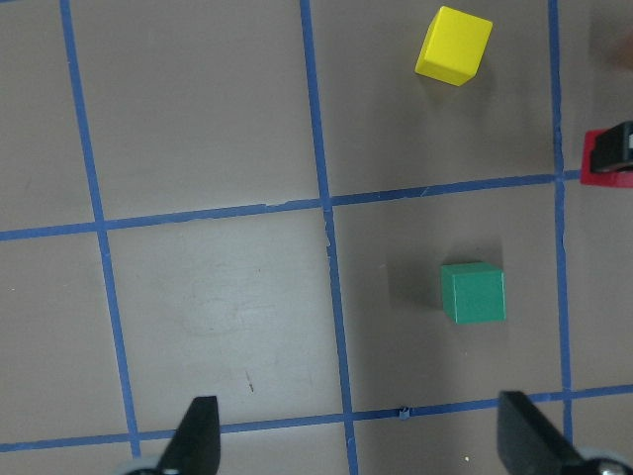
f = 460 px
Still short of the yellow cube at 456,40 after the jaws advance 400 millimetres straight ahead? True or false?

False

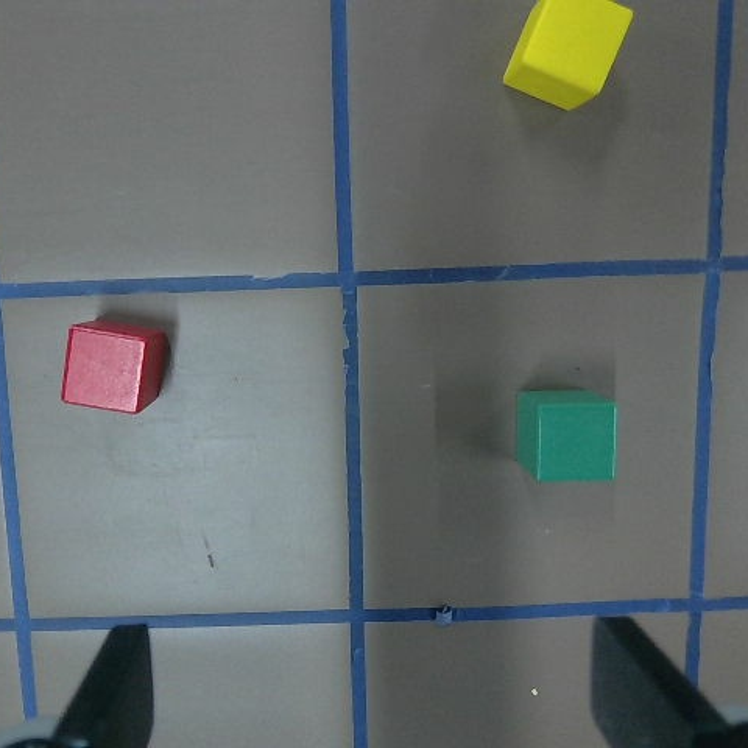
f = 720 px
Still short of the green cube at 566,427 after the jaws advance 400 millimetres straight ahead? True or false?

False

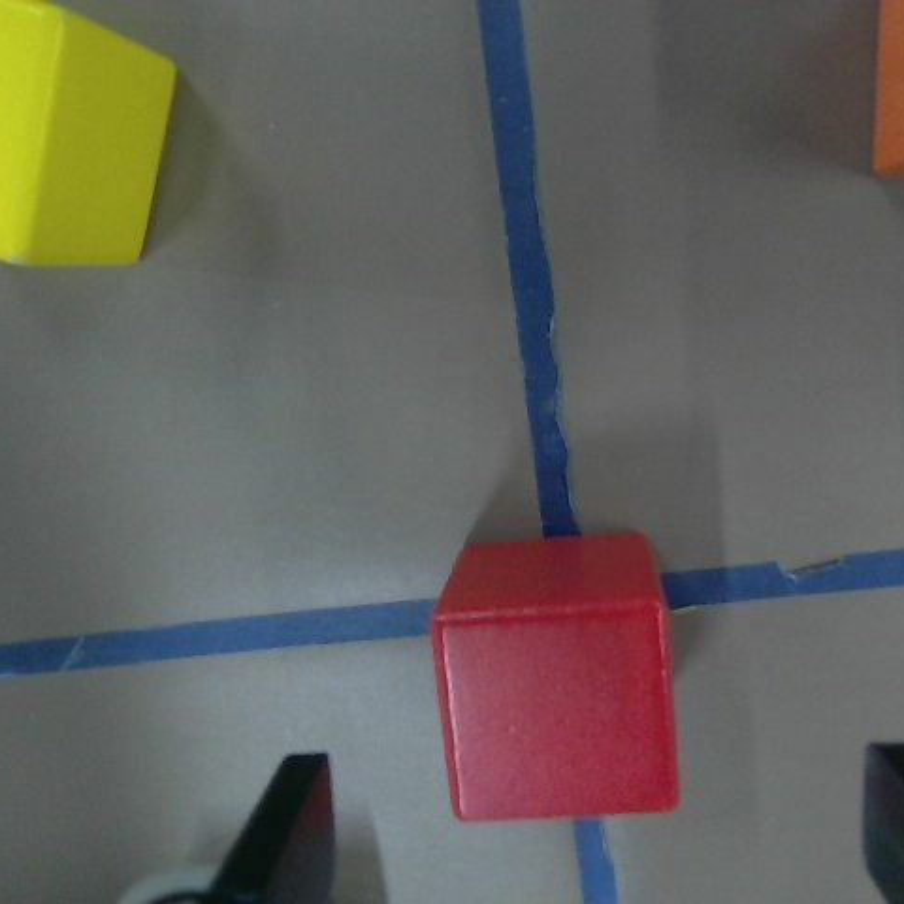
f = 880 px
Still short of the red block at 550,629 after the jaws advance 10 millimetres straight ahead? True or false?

True

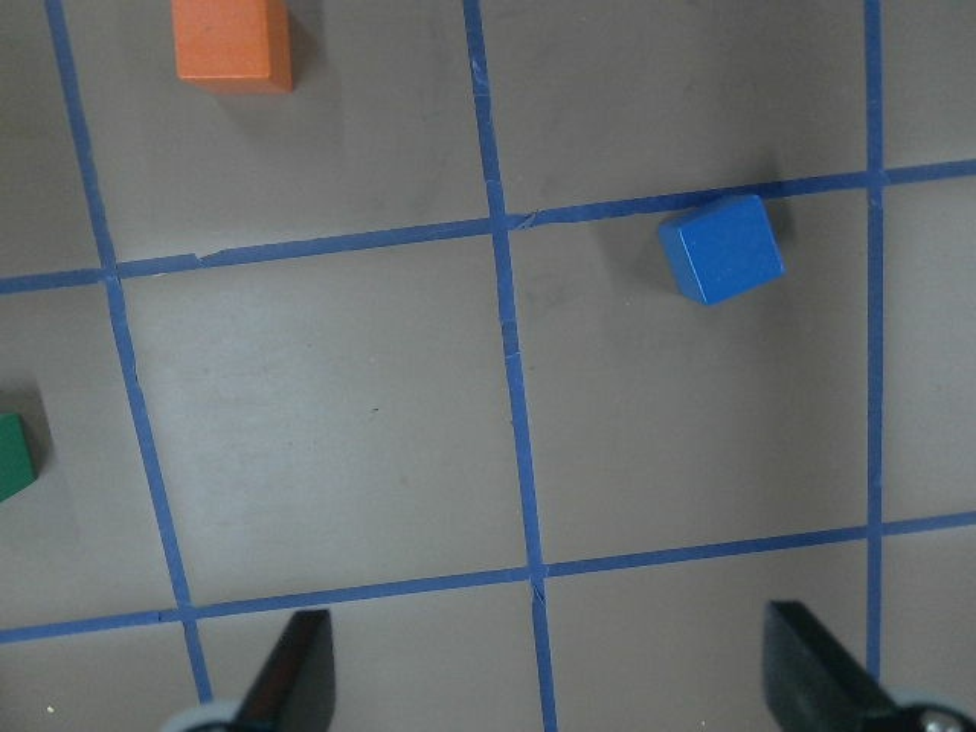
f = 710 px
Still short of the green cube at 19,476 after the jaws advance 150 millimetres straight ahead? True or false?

True

